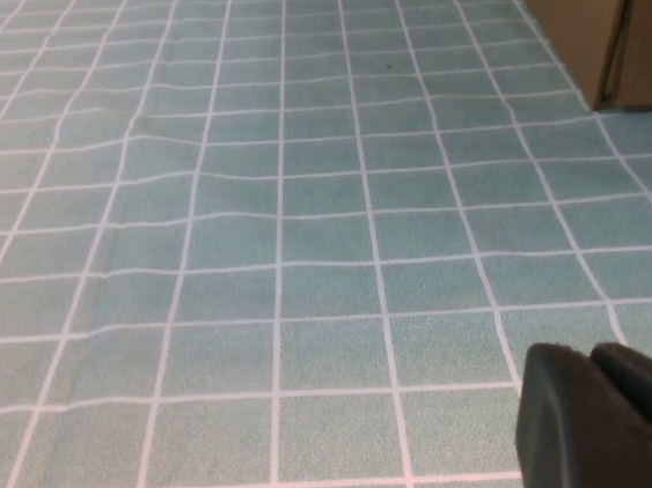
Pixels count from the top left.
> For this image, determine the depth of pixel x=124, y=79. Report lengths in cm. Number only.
49.7
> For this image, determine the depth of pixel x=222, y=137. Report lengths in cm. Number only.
43.1
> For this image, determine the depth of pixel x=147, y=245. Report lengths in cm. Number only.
35.1
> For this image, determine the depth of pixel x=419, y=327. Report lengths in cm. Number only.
30.3
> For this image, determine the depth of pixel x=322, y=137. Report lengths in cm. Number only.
42.7
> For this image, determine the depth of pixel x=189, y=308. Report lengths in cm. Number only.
31.6
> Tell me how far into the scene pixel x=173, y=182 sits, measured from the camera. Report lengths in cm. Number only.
39.4
